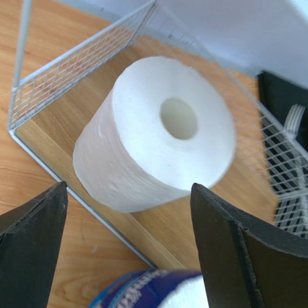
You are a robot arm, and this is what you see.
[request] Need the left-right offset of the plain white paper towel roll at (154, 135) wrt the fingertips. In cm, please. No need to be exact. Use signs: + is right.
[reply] 2
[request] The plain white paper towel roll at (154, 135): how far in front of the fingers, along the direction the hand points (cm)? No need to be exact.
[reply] 6
